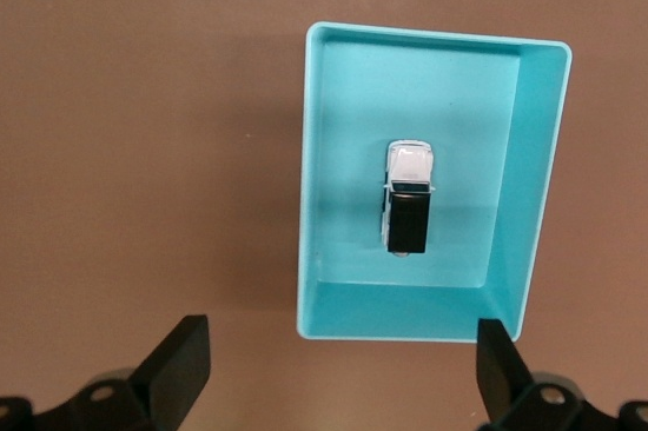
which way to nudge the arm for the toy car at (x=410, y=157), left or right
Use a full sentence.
From the hand's current position, the toy car at (x=410, y=157) is to the right.

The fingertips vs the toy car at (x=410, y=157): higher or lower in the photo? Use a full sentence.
In the photo, the fingertips appear lower than the toy car at (x=410, y=157).

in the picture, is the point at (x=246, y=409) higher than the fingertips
No.

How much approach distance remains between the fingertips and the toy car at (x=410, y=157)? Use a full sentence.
Looking down the gripper's axis, the fingertips are behind the toy car at (x=410, y=157) by 33.7 cm.

